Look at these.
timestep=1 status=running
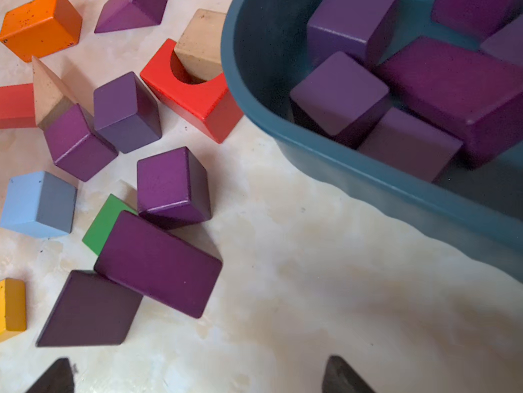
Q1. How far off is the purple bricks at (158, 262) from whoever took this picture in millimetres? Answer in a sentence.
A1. The purple bricks at (158, 262) have a depth from the camera of 154mm.

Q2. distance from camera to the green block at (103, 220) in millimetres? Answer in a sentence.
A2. The distance from the camera to the green block at (103, 220) is 178mm.

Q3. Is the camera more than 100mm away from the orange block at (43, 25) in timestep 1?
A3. yep

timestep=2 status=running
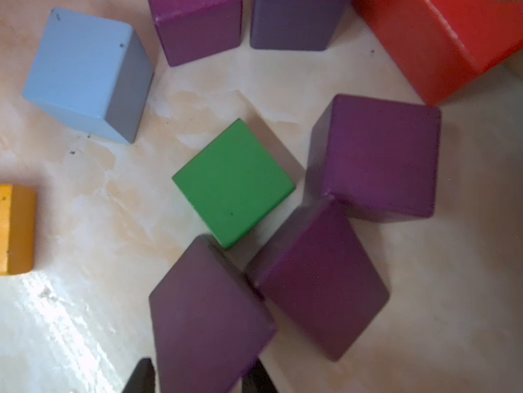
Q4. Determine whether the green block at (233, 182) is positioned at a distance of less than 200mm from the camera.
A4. yep

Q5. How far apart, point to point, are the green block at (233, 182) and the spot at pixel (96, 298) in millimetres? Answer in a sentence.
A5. From the green block at (233, 182) to the spot at pixel (96, 298) it is 64mm.

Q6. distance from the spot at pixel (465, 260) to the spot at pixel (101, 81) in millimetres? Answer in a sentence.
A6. distance from the spot at pixel (465, 260) to the spot at pixel (101, 81) is roughly 132mm

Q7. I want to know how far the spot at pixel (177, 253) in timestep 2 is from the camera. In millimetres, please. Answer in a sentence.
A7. From the lens, the spot at pixel (177, 253) in timestep 2 is about 120mm away.

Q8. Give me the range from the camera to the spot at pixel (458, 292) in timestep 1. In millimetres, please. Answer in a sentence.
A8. Judging by eye, the spot at pixel (458, 292) in timestep 1 is 152mm from the camera.

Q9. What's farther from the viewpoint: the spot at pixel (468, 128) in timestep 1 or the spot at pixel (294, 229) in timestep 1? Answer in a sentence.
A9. From the camera's viewpoint, the farther of the spot at pixel (468, 128) in timestep 1 and the spot at pixel (294, 229) in timestep 1 is the spot at pixel (294, 229) in timestep 1.

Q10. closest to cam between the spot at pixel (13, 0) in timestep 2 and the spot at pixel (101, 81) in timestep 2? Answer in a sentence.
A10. Looking at the spot at pixel (13, 0) in timestep 2 and the spot at pixel (101, 81) in timestep 2, what sits nearer the lens is the spot at pixel (101, 81) in timestep 2.

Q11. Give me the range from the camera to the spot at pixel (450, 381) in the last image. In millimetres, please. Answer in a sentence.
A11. The z-distance from the camera to the spot at pixel (450, 381) in the last image is 125mm.

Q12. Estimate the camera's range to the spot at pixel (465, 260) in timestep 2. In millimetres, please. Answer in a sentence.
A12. Looking through the camera, the spot at pixel (465, 260) in timestep 2 is about 131mm away.

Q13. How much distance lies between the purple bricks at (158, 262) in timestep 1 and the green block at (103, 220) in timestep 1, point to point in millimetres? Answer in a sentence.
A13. Between the purple bricks at (158, 262) in timestep 1 and the green block at (103, 220) in timestep 1, the distance is 51mm.

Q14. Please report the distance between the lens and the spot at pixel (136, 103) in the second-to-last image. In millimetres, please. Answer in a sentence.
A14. Seen from the camera, the spot at pixel (136, 103) in the second-to-last image lies at a depth of 180mm.

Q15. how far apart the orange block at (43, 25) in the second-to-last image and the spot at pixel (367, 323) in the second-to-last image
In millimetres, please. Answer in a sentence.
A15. Between the orange block at (43, 25) in the second-to-last image and the spot at pixel (367, 323) in the second-to-last image, the distance is 284mm.

